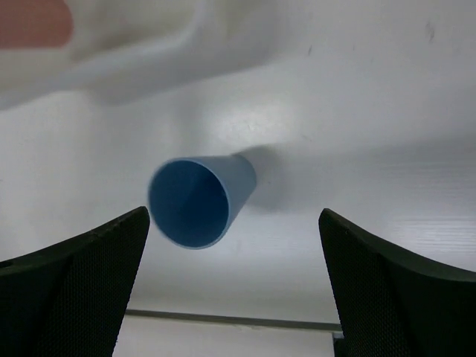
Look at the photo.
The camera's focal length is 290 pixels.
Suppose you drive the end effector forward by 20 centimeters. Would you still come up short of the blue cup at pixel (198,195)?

no

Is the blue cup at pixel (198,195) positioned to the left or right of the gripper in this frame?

Going by the photo, left.

